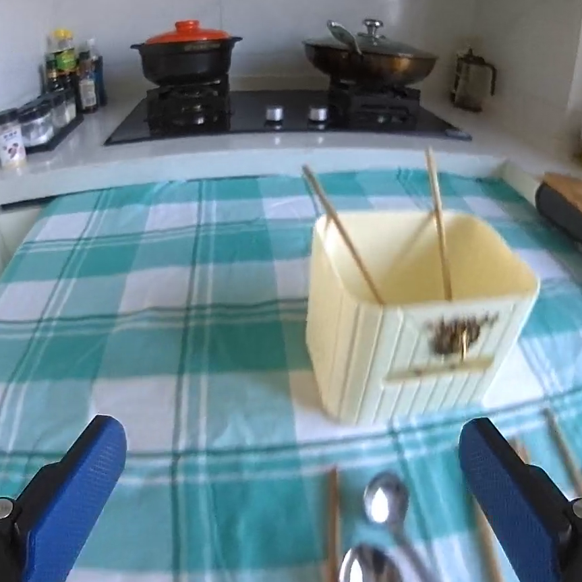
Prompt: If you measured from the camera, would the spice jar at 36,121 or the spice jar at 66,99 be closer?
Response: the spice jar at 36,121

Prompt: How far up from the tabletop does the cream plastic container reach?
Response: Its top is 122 millimetres up.

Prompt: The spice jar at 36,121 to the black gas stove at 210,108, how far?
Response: Somewhere around 375 millimetres.

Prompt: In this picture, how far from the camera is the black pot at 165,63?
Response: That's 741 millimetres.

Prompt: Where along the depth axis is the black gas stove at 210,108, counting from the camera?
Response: Roughly 821 millimetres from the viewpoint.

